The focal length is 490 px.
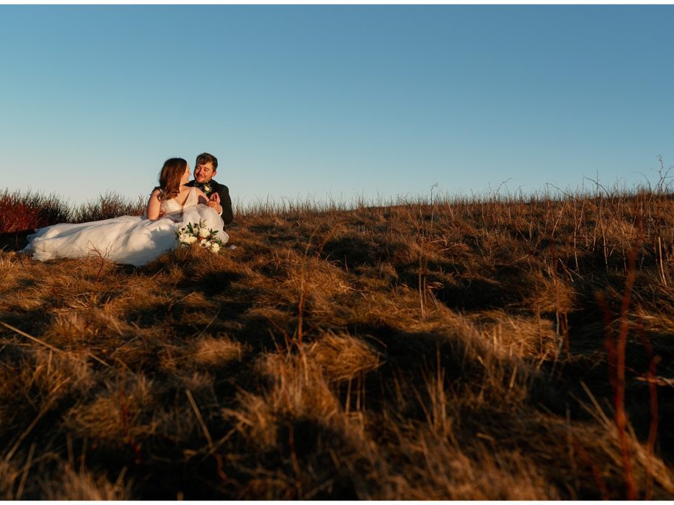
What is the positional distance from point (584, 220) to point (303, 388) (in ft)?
19.3

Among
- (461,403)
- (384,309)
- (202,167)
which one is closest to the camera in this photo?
(461,403)

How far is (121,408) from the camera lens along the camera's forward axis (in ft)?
7.54

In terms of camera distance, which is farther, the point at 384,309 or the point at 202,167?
the point at 202,167

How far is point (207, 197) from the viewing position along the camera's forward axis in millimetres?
7827

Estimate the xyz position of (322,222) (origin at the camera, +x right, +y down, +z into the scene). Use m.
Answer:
(-0.26, -0.54, 8.79)

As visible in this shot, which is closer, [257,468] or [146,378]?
[257,468]

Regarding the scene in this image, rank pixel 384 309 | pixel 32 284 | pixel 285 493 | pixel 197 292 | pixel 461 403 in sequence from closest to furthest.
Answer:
pixel 285 493 < pixel 461 403 < pixel 384 309 < pixel 197 292 < pixel 32 284

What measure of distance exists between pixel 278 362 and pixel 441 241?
3951mm

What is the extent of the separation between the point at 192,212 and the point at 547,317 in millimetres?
4952

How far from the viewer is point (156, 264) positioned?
5958mm

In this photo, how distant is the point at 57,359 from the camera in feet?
8.92

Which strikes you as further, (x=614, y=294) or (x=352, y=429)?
(x=614, y=294)

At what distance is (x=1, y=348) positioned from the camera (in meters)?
3.03

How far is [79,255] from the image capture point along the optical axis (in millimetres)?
6623

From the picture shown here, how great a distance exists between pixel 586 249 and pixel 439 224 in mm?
2468

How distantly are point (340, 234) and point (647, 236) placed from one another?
3.71 meters

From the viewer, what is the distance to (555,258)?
15.9 feet

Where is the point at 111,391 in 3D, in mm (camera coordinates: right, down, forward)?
(-1114, 687, 2424)

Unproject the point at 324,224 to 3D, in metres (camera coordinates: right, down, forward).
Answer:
(-0.22, -0.48, 8.50)

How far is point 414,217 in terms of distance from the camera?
866 centimetres

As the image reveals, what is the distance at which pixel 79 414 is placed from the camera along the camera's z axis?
226cm

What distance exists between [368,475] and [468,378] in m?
0.88
